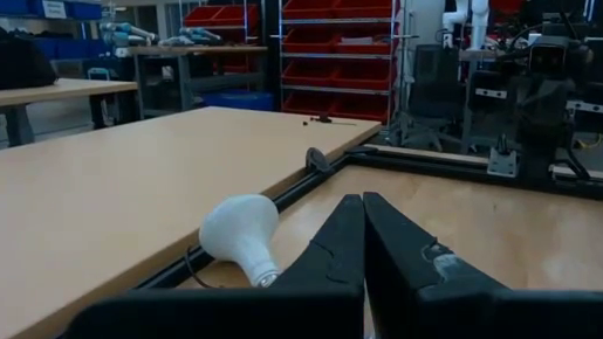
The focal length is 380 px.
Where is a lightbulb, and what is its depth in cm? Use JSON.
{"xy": [240, 223], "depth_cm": 40.9}
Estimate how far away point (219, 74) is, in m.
4.126
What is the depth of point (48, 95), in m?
1.513
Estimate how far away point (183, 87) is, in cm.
346.6
